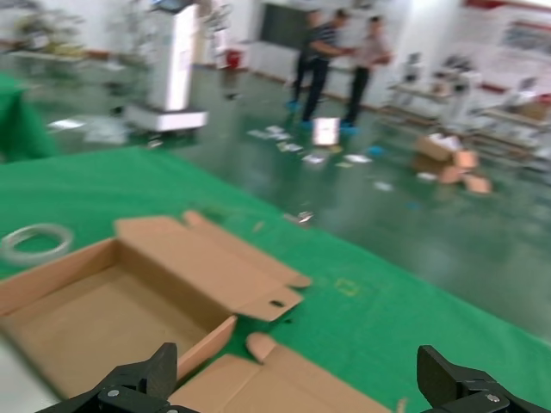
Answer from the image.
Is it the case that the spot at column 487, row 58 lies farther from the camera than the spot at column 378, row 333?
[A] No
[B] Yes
B
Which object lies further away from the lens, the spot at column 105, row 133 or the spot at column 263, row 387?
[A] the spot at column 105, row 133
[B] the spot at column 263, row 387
A
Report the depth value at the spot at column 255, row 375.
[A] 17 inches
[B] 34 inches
A
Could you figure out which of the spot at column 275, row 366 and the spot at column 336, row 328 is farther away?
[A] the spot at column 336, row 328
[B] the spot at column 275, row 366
A
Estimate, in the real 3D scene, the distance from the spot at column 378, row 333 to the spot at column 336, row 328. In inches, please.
3 inches
